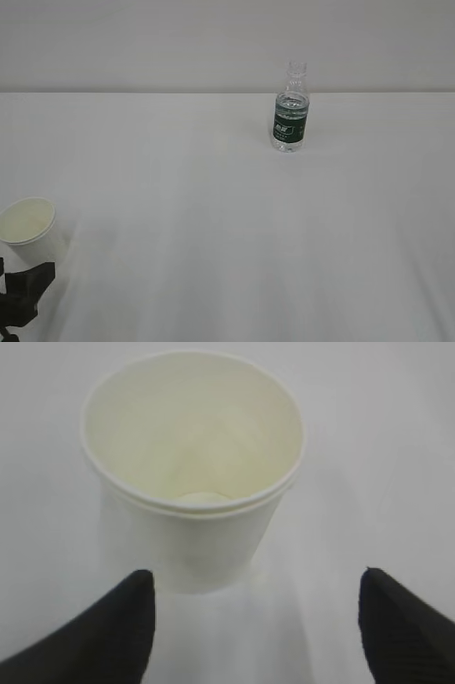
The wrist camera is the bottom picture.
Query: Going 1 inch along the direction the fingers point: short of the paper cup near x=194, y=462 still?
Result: yep
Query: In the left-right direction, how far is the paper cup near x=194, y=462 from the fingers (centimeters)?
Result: left by 3.0 centimeters
